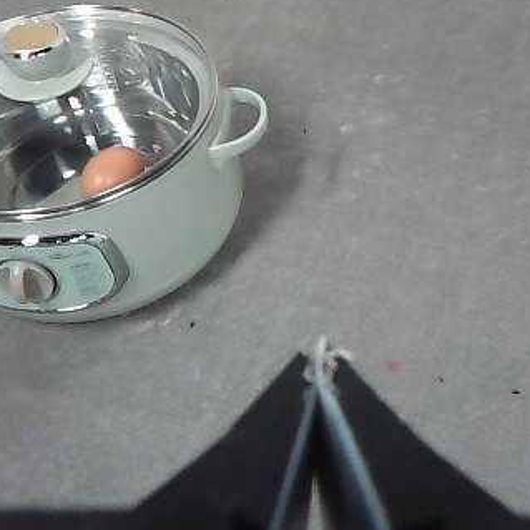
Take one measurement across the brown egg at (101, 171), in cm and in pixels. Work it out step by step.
Real span ≈ 5.2 cm
Opposite edges: (79, 183), (139, 153)
Apparent span = √((139 − 79)² + (183 − 153)²) = 67 px
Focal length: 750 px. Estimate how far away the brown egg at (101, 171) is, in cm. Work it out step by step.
Depth = focal length × real span / apparent span = 750 × 5.2 / 67 = 58.2 cm
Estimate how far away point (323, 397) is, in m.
0.112
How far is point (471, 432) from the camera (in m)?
0.504
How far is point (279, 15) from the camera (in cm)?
83.9
